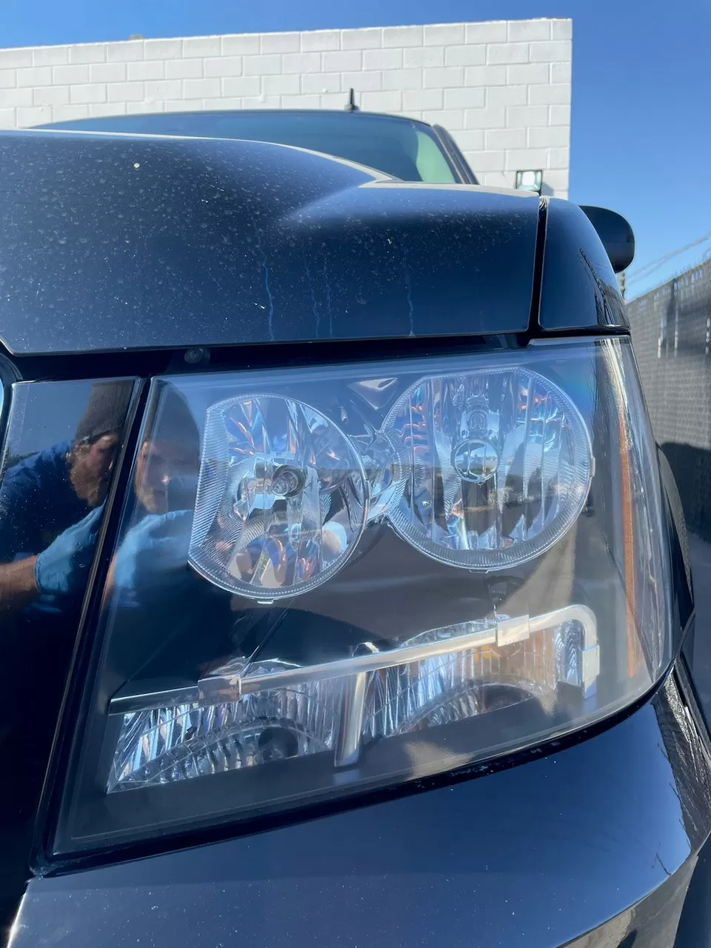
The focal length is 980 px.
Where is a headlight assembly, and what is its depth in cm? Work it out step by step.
Position in the image: (369, 586)
Edge pixels: (80, 728), (649, 444)
Size in the image = sqrt((649 - 80)^2 + (728 - 444)^2) = 636 px
True size: about 42.0 cm
Distance = focal length * true size / size in the image = 980 * 42.0 / 636 = 64.7 cm
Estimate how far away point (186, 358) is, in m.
0.613
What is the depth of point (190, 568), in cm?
62.0
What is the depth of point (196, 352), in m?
0.614
